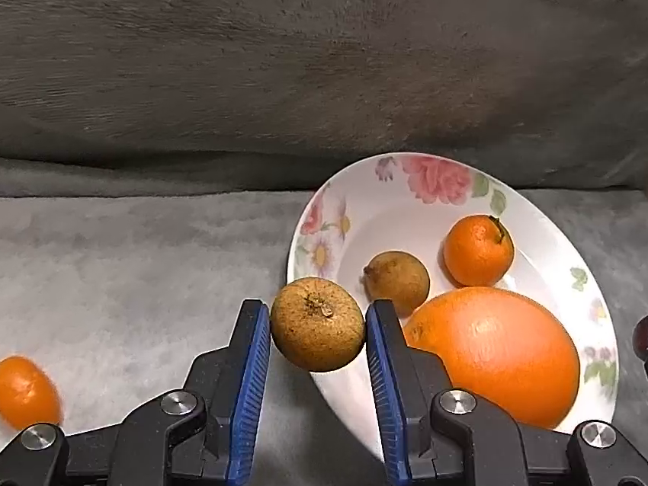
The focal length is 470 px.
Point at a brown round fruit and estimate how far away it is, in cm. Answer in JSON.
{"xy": [316, 318], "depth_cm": 11.9}
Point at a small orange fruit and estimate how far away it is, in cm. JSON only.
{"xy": [477, 252], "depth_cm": 21.9}
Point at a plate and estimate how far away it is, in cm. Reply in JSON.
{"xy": [401, 200], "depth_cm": 24.0}
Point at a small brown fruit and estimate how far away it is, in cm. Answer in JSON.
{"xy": [396, 276], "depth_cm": 19.9}
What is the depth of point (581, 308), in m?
0.23
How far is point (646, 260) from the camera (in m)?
0.32
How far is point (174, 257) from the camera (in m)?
0.20
